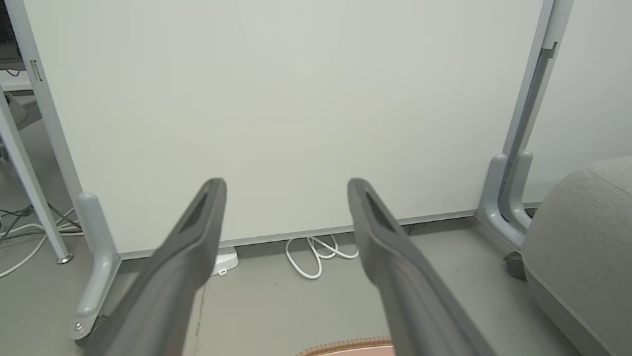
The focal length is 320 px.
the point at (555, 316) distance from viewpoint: 0.610 m
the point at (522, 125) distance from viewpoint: 0.790 m
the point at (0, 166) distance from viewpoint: 1.257 m
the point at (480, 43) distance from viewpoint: 0.657 m
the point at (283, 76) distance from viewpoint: 0.601 m
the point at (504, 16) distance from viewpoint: 0.642 m
